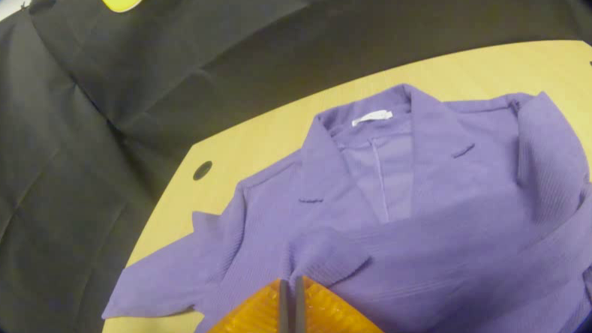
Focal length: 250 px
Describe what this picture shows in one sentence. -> A purple jacket with a collar lies on a light wooden table in front of a dark, creased backdrop, with orange gripper fingers at the bottom edge.
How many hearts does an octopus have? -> An octopus has three hearts.
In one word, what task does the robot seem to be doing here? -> Folding
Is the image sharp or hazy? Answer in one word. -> Hazy
Find the real distance, not the image one, between the wooden table located at (258, 144) and the tabletop located at (202, 169). Answer in centimeters. -> ~14.8 centimeters
Range to the wooden table located at (258, 144)? Answer in centimeters. -> ~43.3 centimeters
